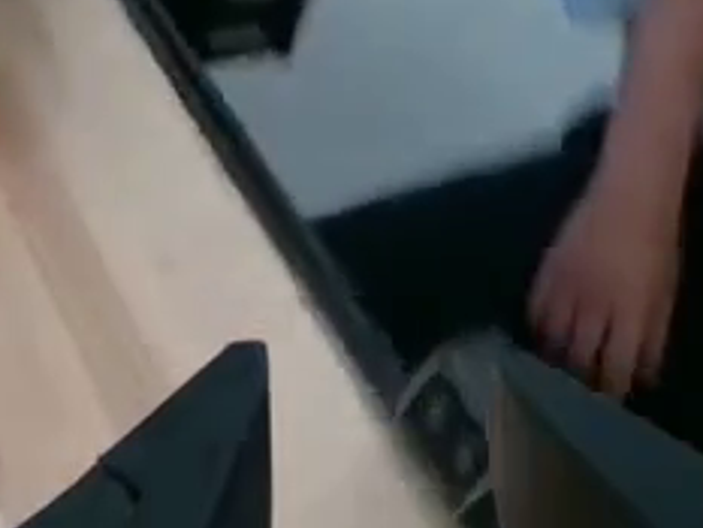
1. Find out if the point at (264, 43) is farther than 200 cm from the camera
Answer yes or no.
No
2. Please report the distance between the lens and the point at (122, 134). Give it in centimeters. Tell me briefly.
I'd say 42.2 cm.
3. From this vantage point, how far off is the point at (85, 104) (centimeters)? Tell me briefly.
Its depth is about 42.5 cm.
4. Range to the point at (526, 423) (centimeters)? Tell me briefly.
9.1 cm, roughly.
